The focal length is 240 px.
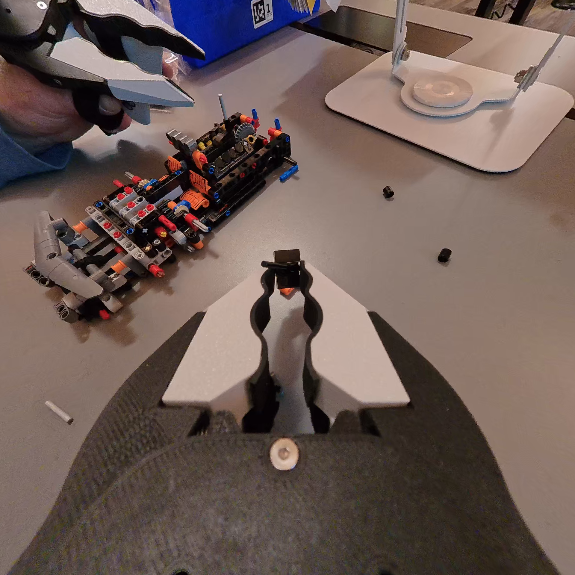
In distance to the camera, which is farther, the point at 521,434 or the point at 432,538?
the point at 521,434

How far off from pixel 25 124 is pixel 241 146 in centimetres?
22.0

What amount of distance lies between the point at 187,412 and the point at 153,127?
377 millimetres

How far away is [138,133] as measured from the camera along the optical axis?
0.310 m

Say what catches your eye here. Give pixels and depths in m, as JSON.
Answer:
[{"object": "blue sleeve", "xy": [25, 165], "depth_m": 0.264}, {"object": "half-built lego model", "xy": [149, 214], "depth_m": 0.190}]

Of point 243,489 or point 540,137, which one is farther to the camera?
point 540,137

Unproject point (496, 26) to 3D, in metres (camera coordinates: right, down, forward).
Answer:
(0.302, -0.376, 0.348)

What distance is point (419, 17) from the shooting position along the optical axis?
388 mm

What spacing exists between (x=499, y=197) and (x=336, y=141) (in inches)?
6.46

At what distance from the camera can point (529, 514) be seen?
0.118 meters

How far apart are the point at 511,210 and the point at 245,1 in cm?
46.3

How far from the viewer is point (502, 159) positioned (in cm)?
22.4

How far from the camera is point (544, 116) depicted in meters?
0.245

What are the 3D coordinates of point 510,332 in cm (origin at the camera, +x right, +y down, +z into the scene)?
(14.6, 2.9, 15.8)

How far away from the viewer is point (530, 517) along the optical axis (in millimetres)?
118

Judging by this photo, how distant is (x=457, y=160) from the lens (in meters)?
0.234

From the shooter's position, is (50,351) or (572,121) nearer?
(50,351)

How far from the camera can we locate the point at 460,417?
6.0cm
